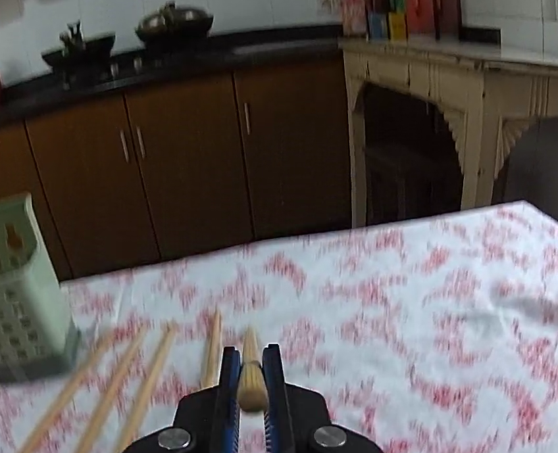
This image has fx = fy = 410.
### Which one is deeper in the image, the spot at pixel (x=527, y=50) or the floral cloth seen at (x=516, y=356)?
spot at pixel (x=527, y=50)

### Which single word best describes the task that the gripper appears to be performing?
Grasping

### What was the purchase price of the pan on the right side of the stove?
The price of the pan cannot be determined from the photo.

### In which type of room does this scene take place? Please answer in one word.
Kitchen

### Which is at less depth: the spot at pixel (x=25, y=338) or the spot at pixel (x=136, y=98)?
spot at pixel (x=25, y=338)

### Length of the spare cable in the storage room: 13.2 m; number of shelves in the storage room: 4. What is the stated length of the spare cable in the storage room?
It is 13.2 m.

